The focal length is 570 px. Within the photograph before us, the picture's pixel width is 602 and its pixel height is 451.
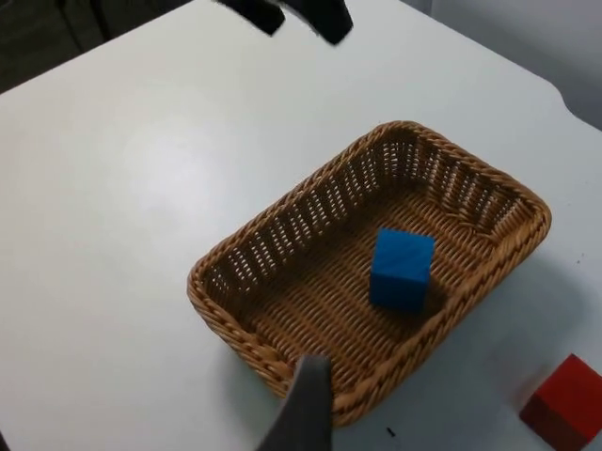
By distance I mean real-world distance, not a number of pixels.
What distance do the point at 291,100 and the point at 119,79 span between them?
0.775ft

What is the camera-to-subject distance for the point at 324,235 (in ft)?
1.91

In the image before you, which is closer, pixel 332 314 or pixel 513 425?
pixel 513 425

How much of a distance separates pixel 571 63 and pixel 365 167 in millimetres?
349

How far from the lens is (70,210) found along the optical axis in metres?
0.64

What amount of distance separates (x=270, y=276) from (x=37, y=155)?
34.5 cm

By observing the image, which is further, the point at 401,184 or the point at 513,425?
the point at 401,184

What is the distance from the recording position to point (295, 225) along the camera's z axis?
55.6 centimetres

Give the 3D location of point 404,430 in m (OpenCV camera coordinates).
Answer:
(0.086, 0.155, 0.473)

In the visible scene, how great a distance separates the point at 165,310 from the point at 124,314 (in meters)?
0.04

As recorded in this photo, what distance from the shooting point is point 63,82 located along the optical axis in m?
0.78

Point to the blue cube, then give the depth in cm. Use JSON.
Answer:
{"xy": [403, 271], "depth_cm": 49.1}

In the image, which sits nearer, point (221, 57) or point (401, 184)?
point (401, 184)

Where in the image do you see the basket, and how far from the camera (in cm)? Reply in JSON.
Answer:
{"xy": [274, 253], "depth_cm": 55.2}

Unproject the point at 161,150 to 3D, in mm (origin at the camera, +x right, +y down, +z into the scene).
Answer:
(-166, -109, 687)

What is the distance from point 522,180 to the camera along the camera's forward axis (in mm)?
631

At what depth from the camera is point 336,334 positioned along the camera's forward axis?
51.6cm

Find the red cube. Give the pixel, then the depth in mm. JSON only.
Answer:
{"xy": [564, 403], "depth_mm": 430}

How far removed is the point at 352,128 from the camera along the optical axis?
2.282 feet

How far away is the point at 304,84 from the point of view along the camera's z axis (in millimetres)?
752
